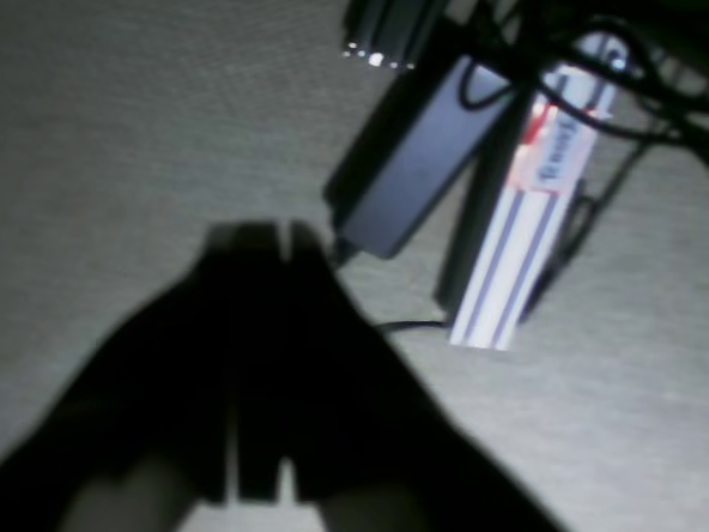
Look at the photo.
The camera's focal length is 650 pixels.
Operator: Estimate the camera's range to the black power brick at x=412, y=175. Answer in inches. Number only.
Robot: 25.7
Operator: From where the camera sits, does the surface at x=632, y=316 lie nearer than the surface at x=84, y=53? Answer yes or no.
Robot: no
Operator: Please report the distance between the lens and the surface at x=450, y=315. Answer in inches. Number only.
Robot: 29.6
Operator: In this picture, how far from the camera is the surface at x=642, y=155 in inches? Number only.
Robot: 25.7
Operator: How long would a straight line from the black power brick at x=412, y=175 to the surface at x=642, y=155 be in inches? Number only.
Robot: 8.2
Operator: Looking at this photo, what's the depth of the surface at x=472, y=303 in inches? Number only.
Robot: 29.0
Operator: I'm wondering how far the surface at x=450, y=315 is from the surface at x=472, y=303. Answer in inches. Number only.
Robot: 1.2
